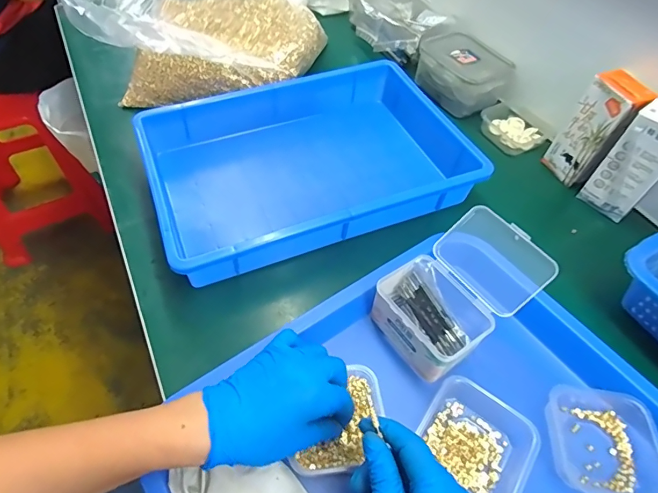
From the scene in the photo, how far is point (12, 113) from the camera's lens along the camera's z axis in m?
1.035

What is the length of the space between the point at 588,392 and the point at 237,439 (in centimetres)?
30.4

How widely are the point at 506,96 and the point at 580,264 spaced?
0.267 meters

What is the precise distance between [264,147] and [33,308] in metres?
1.113

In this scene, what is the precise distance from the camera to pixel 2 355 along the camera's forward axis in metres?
1.177

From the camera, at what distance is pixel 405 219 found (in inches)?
20.16

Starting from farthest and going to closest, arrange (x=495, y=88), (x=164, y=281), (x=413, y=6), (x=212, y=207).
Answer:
(x=413, y=6), (x=495, y=88), (x=212, y=207), (x=164, y=281)

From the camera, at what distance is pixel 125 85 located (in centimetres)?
61.7

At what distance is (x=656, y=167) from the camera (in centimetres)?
47.9

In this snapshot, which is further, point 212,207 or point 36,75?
point 36,75

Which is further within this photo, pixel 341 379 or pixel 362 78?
pixel 362 78

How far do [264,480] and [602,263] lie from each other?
18.38 inches

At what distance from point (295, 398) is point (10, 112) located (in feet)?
3.859

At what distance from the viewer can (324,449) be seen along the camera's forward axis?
0.358 m

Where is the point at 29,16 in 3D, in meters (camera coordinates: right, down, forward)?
(-0.695, -0.536, 0.915)

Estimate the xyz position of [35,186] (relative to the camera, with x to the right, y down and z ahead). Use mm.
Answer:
(-1099, -227, 1504)

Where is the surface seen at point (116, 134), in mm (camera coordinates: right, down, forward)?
(-299, -158, 569)

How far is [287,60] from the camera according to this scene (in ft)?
1.887

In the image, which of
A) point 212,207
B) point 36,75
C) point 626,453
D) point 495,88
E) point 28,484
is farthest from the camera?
point 36,75

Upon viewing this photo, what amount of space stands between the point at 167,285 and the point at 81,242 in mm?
1085

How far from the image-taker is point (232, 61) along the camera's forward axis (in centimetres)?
55.8

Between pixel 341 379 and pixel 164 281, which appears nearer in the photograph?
pixel 341 379

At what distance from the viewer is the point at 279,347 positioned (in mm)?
349
